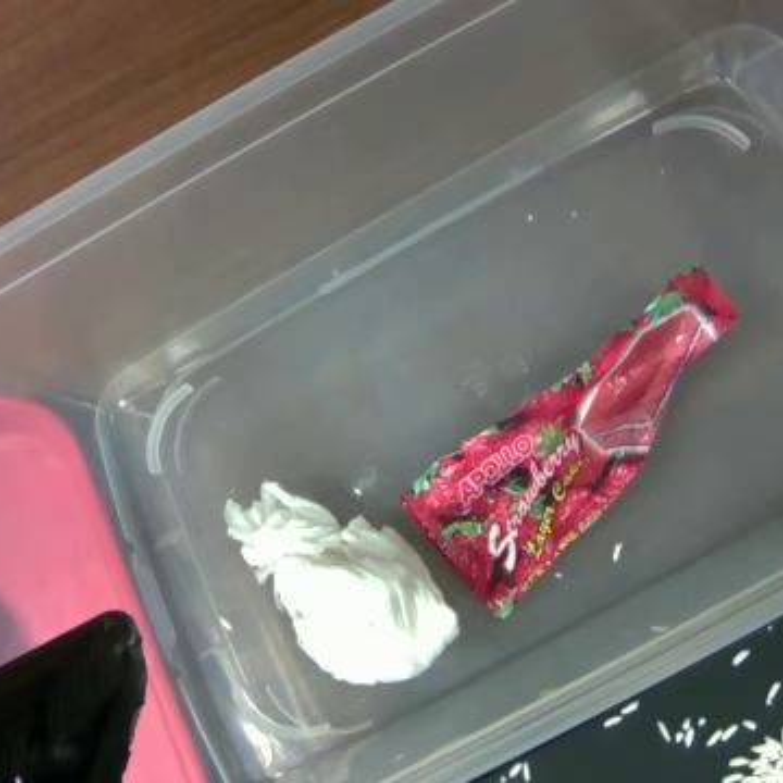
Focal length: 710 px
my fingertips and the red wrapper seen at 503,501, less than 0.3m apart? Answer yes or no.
yes
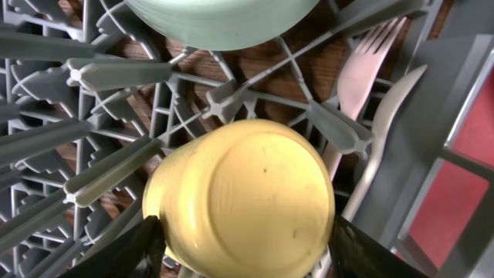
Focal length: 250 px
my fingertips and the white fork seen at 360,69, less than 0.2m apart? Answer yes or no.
yes
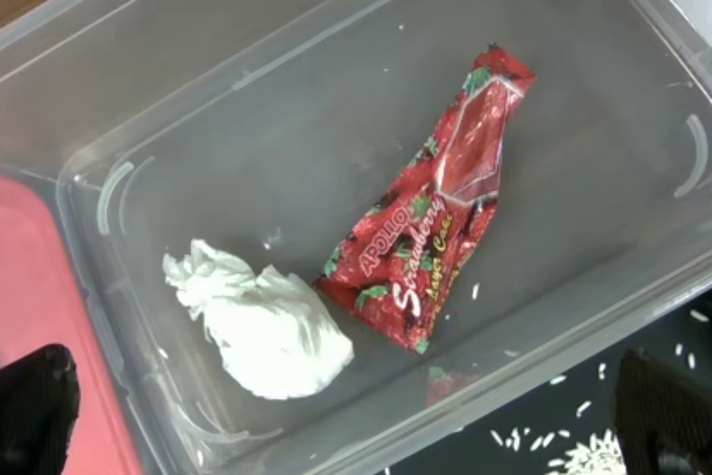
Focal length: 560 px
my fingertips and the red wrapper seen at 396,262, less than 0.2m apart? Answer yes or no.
yes
